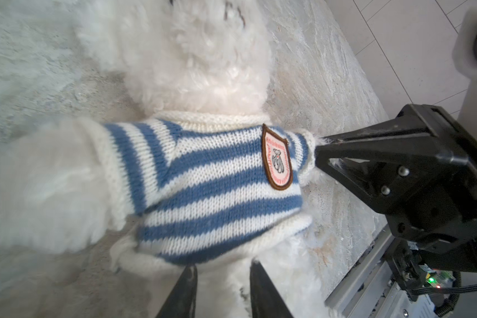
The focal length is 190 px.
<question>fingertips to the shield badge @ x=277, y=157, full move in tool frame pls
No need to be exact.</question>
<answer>0.04 m right; 0.04 m up; 0.05 m forward</answer>
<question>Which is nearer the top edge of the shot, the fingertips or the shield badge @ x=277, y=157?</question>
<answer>the shield badge @ x=277, y=157</answer>
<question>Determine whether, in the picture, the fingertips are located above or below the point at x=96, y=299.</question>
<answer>above</answer>
